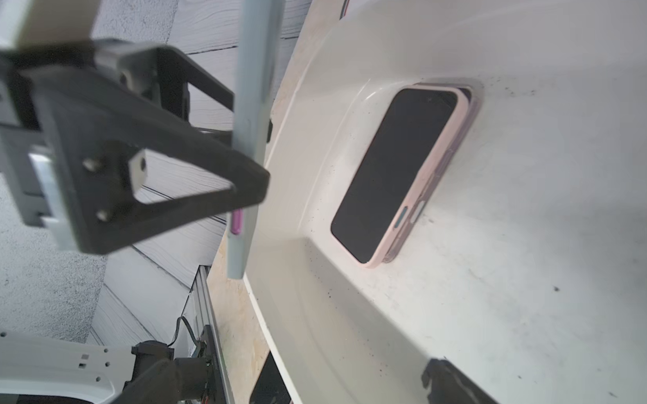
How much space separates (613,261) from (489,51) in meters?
0.159

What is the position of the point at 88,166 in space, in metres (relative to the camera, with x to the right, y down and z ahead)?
(-0.079, -0.011, 0.082)

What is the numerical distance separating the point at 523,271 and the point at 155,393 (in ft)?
0.627

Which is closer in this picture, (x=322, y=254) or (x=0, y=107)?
(x=0, y=107)

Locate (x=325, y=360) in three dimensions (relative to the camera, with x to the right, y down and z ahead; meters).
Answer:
(0.001, 0.113, 0.196)

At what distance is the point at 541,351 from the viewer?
0.148 meters

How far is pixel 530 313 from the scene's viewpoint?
15.6 cm

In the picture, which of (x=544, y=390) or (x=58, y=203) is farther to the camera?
(x=544, y=390)

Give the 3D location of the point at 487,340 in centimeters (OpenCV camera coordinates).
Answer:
(9.9, 8.0, 16.7)

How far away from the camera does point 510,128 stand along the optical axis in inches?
7.60

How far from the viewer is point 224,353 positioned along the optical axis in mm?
425

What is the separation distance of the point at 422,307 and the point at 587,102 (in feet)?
0.500

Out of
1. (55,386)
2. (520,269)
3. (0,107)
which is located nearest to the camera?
(0,107)

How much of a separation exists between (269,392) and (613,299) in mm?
315

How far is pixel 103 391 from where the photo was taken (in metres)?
0.329

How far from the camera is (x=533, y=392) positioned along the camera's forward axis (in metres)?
0.145

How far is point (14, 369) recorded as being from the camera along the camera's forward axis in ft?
0.909

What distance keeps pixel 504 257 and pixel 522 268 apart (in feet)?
0.036

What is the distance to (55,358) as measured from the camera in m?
0.308

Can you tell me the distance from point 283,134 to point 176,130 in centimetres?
22.1

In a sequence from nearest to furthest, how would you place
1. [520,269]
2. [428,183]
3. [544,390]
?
[544,390], [520,269], [428,183]

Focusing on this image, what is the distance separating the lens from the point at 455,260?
19.5 cm

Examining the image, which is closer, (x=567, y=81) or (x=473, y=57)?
(x=567, y=81)
